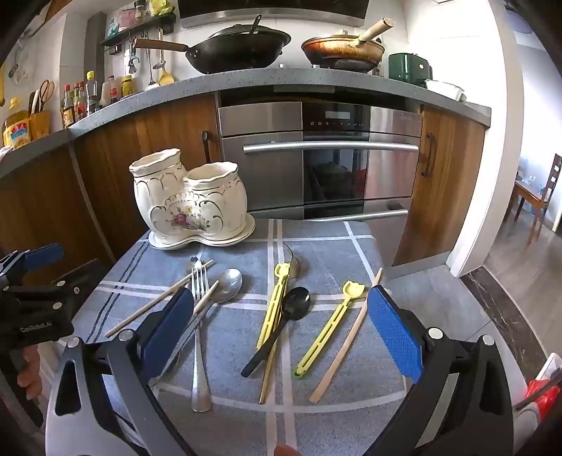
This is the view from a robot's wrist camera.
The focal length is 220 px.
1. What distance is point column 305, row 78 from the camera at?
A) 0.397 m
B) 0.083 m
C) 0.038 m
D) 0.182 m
A)
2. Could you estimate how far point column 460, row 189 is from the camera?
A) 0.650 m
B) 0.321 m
A)
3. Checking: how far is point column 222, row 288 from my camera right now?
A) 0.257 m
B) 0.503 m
A)
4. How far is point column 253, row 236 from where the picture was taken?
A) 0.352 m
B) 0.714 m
A)
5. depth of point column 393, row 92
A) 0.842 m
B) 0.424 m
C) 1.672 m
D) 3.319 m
B)
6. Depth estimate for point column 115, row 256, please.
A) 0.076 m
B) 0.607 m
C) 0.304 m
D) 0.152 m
B)
